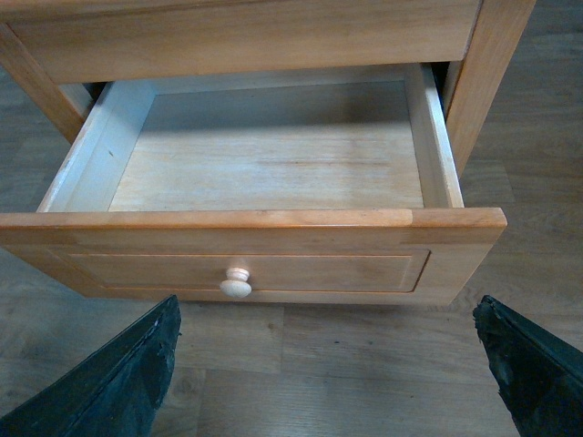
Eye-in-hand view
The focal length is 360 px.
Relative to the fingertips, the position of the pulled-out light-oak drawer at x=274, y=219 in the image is higher.
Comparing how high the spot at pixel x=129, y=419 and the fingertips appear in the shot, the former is lower.
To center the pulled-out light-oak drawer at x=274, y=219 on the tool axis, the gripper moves 20 mm left and 47 mm down.
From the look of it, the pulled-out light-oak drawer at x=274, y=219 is 236 mm from the camera.
